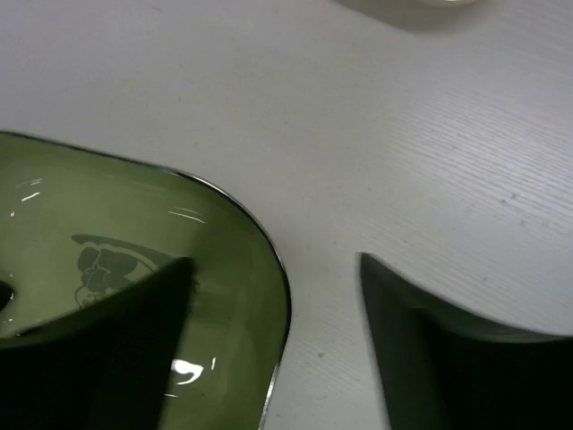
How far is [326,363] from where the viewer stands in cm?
27.2

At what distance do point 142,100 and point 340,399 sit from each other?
0.295 metres

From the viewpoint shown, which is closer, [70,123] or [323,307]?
[323,307]

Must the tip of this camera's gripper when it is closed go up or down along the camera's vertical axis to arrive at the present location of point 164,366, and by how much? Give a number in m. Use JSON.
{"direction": "down", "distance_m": 0.029}

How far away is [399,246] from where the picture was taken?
0.833ft

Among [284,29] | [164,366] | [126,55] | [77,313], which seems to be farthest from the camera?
[126,55]

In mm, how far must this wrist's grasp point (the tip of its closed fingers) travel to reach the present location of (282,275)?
128

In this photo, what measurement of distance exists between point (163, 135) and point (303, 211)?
0.456 ft

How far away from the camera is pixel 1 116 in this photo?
35.1 centimetres

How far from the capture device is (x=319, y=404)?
0.901ft

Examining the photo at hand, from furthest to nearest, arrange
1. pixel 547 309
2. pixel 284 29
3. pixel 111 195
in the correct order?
pixel 284 29 → pixel 547 309 → pixel 111 195

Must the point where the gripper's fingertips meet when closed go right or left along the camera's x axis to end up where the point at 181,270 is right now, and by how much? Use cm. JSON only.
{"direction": "left", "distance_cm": 3.5}

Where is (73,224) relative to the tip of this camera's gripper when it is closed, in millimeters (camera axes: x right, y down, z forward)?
(-87, -16, 1)

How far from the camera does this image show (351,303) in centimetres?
26.5

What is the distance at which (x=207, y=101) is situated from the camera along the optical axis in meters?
0.290

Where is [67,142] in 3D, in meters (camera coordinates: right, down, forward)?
(-0.207, -0.070, 0.329)

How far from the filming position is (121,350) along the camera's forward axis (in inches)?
3.39

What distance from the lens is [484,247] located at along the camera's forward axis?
0.785 ft

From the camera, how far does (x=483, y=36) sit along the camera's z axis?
0.235 m

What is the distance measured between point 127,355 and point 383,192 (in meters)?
0.206

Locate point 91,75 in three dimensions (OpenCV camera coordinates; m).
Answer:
(-0.179, -0.129, 0.319)

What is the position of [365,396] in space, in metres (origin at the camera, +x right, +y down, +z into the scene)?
(0.058, 0.135, 0.265)

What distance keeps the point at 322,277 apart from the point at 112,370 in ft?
0.655

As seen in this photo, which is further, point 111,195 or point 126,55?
point 126,55

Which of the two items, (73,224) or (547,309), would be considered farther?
(547,309)

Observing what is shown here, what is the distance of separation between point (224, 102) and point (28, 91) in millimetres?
211

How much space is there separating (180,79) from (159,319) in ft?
0.796
